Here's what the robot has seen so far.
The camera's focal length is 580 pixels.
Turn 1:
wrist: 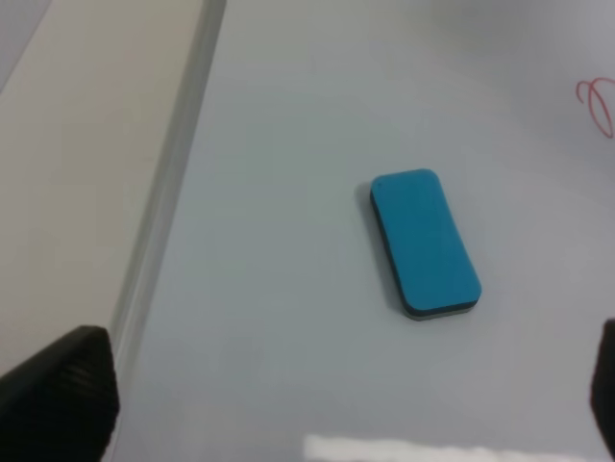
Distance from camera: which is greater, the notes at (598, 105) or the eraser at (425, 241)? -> the notes
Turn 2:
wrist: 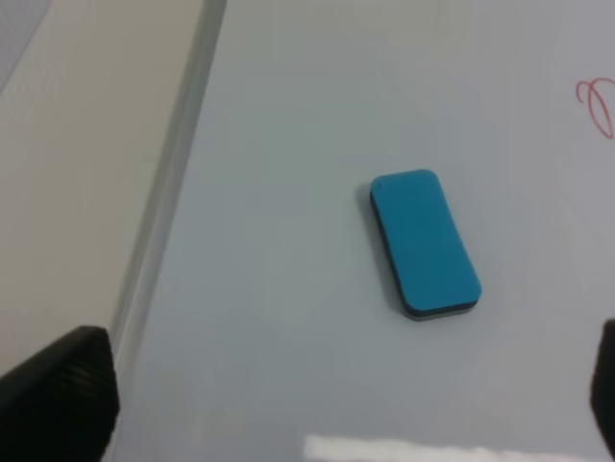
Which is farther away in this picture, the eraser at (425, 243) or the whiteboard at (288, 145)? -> the whiteboard
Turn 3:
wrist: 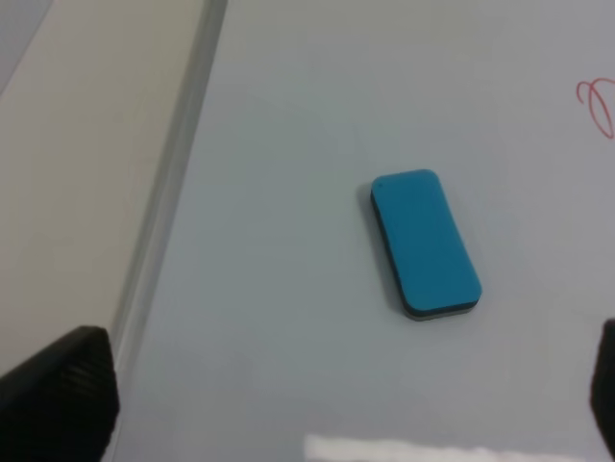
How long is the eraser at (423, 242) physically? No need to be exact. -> approx. 0.11 metres
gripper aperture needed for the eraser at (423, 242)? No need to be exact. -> approx. 0.05 metres
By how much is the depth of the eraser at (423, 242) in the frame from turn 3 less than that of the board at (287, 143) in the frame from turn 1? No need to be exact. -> 0.06 metres
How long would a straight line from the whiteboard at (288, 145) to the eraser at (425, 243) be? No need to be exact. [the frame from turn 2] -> approx. 0.14 metres
